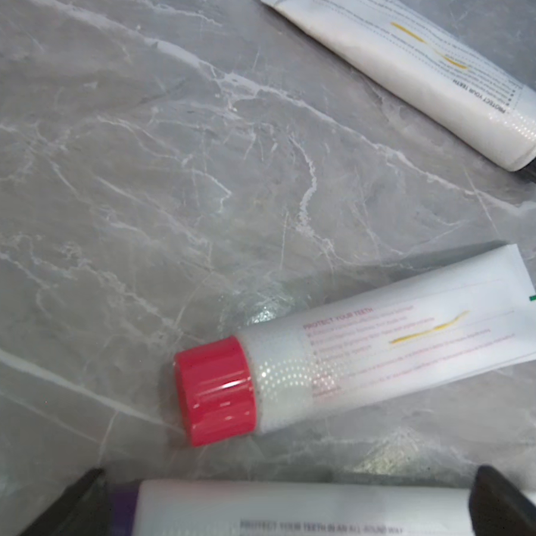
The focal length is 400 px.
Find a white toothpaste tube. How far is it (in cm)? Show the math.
Location: (360, 22)
Edges: (407, 102), (452, 36)
Apparent span = sqrt((452 - 407)^2 + (102 - 36)^2) = 80 px
Physical span: about 3.6 cm
Depth = focal length * physical span / apparent span = 400 * 3.6 / 80 = 18.0 cm
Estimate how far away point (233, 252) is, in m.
0.155
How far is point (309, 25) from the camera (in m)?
0.187
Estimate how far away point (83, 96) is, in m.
0.155
